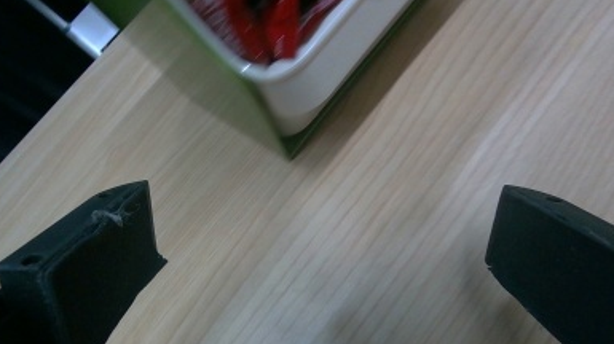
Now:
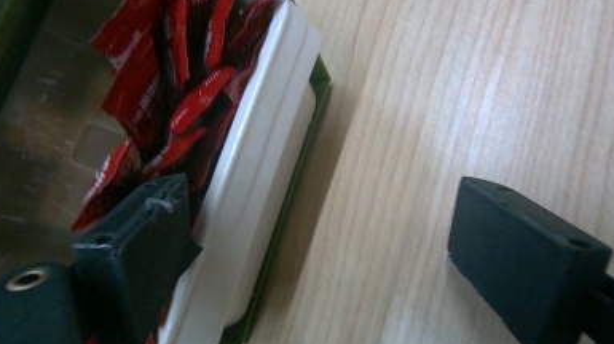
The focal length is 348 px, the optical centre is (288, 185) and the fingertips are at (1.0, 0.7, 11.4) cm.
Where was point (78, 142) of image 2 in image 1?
out of view
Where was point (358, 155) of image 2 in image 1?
[465, 25]
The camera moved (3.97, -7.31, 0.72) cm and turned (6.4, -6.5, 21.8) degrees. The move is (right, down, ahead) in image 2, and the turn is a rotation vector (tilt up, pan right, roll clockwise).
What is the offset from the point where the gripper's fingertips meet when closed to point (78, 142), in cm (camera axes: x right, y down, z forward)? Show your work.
Match in image 1: out of view, so can't triangulate
Estimated depth ≈ 12.5 cm
Right of the camera = (x - centre x) × depth / focal length = (78 - 288) × 12.5 / 348 = -7.5 cm
Down from the camera = (y - centre y) × depth / focal length = (142 - 185) × 12.5 / 348 = -1.5 cm
Offset = (right, down, depth) - fingertips = (-7.5, -1.5, 12.5) - (1.0, 0.7, 11.4) = (-8.5, -2.2, 1.1) cm
Between the fingers? no
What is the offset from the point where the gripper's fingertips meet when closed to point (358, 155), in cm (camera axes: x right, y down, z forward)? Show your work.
Match in image 1: (465, 25)
Lens distortion: small
Corrected for the turn = (465, 25) rotated by (-6.4, 6.5, -21.8) degrees = (438, 2)
Shift in y = 2 - 155 = -153 px
Pixels from centre = 2 - 185 = -183 px
Depth = (focal length × move down - pixels from centre × move ahead) / shift = (348 × (-7.31) - (-183) × 0.72) / (-153) = (-2543.88 - (-131.76)) / (-153) = -2412.12 / (-153) = 15.8 cm
Right of the camera = (x - centre x) × depth / focal length = (358 - 288) × 15.8 / 348 = 3.2 cm
Down from the camera = (y - centre y) × depth / focal length = (155 - 185) × 15.8 / 348 = -1.4 cm
Offset = (right, down, depth) - fingertips = (3.2, -1.4, 15.8) - (1.0, 0.7, 11.4) = (2.2, -2.1, 4.4) cm
Between the fingers? no
